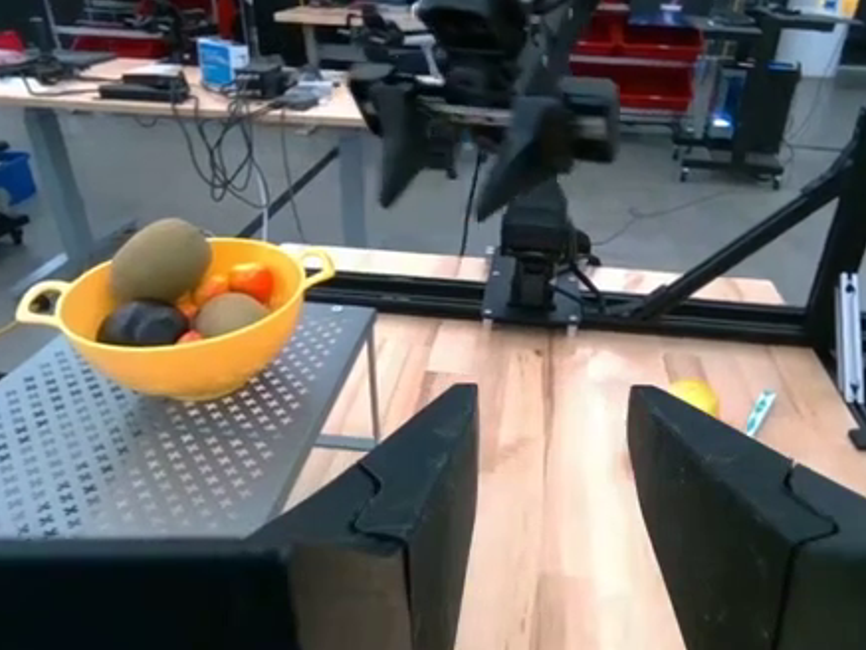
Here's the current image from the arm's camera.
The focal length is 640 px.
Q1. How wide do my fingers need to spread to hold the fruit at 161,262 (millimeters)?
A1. I'd put it at 70mm.

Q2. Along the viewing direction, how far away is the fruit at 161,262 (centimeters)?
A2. Somewhere near 43.4cm.

